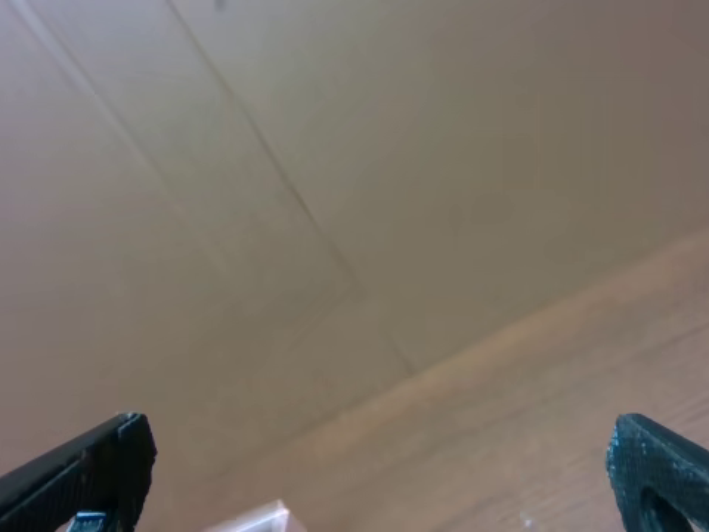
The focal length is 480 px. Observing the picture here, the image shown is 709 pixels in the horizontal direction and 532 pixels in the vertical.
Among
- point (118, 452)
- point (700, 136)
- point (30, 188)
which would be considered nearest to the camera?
point (118, 452)

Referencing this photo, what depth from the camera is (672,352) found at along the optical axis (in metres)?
0.436

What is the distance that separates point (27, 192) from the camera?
61.9 cm

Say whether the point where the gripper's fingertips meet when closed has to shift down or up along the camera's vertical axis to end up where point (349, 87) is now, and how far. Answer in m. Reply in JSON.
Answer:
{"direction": "up", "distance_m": 0.240}

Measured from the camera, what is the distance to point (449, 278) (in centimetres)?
62.9

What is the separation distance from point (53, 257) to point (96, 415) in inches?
10.08

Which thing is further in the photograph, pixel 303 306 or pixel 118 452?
pixel 303 306

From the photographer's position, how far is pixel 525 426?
1.531 ft

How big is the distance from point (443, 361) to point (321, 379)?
0.586ft

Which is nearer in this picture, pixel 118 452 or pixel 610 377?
pixel 118 452

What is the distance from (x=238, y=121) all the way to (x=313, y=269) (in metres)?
0.205

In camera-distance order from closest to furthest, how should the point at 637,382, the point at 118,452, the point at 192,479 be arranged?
1. the point at 118,452
2. the point at 637,382
3. the point at 192,479

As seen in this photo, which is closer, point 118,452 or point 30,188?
point 118,452

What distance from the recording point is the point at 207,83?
55.8cm

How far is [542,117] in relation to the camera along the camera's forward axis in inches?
21.66

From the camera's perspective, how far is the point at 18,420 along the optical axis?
74.9cm

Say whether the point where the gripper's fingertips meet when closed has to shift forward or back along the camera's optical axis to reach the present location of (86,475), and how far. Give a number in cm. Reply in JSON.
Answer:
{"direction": "back", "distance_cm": 1.7}

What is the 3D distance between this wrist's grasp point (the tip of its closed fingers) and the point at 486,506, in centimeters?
38.1

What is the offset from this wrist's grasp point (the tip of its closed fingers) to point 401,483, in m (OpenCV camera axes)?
(0.045, 0.193, 0.404)

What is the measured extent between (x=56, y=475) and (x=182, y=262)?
60.0 centimetres

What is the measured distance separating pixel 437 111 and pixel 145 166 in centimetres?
36.2

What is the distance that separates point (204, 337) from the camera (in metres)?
0.681

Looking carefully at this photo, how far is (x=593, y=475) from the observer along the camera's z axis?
38.0 centimetres

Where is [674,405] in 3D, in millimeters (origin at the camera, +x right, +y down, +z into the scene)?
(268, 117, 388)

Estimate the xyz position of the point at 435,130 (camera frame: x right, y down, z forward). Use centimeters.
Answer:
(9.6, -16.0, 56.4)

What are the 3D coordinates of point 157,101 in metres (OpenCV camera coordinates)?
(-0.231, -0.193, 0.568)

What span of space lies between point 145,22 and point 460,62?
0.354 meters
